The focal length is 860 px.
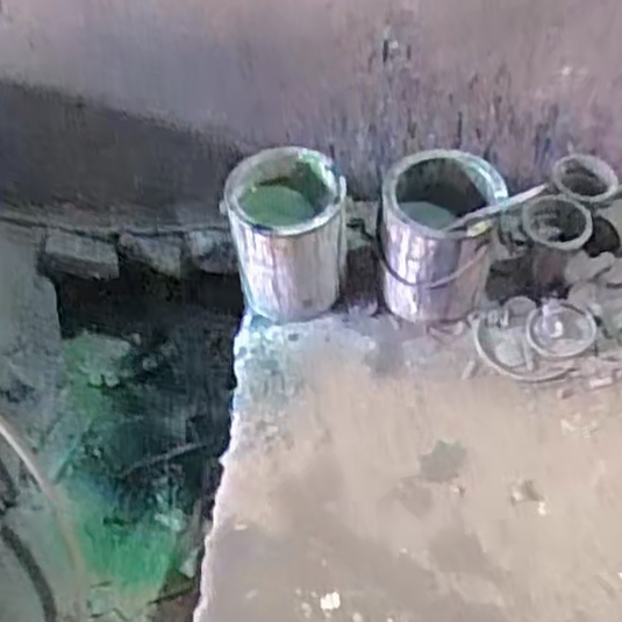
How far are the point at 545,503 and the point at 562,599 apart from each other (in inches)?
5.01

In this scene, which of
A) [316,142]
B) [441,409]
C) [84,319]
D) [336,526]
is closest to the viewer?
[336,526]

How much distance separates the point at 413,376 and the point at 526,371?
6.51 inches

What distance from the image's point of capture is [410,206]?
1278 mm

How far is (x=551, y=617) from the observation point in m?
1.034

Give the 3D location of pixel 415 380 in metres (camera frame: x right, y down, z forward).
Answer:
(0.153, 0.102, 1.249)

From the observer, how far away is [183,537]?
1.372 meters

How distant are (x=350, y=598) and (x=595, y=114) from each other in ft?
2.597

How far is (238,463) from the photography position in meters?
1.178

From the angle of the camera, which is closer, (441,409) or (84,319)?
(441,409)

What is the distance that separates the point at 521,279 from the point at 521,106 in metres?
0.257

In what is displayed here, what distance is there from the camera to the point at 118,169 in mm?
1413

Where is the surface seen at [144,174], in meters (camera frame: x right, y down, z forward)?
(-0.272, -0.222, 1.424)

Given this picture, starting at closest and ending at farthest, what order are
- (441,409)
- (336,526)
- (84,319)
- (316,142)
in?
(336,526) → (441,409) → (316,142) → (84,319)

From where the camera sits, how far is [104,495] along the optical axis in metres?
1.407

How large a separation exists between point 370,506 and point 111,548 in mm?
484

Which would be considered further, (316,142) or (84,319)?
(84,319)

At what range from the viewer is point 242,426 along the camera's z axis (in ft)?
3.940

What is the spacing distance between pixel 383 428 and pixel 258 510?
0.680 ft

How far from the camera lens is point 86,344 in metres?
1.603

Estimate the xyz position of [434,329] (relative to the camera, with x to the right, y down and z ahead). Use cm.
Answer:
(18.6, 2.8, 129.4)

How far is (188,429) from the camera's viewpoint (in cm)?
147.6

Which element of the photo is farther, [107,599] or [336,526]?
[107,599]
